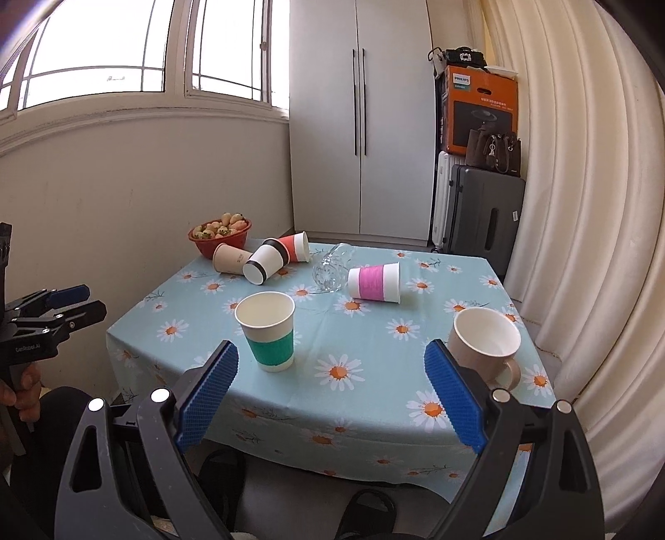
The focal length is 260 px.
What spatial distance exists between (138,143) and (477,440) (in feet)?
3.260

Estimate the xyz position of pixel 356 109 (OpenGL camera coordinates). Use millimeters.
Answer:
(180, 1108, -1427)

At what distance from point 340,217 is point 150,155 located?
137.7 cm

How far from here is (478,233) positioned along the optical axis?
113.4 centimetres

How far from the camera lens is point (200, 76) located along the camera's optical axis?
2.586ft

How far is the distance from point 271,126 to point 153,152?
940 millimetres

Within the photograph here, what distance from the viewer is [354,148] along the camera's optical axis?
1.570 meters

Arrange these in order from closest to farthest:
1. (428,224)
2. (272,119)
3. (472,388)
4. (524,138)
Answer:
(472,388)
(524,138)
(272,119)
(428,224)

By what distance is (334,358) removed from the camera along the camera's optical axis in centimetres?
34.9

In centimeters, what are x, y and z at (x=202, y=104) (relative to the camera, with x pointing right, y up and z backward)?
(-53.6, 72.8, -80.0)

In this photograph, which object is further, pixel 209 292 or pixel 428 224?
pixel 428 224

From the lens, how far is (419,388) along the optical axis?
292 mm

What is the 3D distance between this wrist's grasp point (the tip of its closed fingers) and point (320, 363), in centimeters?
22.8

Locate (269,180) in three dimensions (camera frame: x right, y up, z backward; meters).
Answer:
(-0.387, 0.619, -1.546)

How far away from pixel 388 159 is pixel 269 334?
159.0 cm

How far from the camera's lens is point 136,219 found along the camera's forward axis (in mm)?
661

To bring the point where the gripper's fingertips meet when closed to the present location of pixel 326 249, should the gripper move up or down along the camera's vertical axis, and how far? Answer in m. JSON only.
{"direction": "up", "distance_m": 0.108}

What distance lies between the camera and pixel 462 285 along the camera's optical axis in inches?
19.86

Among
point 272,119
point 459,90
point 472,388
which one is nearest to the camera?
point 472,388

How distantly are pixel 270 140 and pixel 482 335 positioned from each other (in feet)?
5.256

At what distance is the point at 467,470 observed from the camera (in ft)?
0.828

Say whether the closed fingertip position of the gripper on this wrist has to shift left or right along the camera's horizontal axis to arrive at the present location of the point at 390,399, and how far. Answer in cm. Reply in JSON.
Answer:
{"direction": "right", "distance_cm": 7.4}

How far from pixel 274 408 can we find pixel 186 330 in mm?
232

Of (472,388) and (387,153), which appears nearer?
(472,388)

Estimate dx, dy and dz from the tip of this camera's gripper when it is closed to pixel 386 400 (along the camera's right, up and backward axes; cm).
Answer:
(6.9, -11.6, -15.2)

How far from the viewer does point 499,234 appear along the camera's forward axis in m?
1.094

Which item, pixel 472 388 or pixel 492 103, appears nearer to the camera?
pixel 472 388
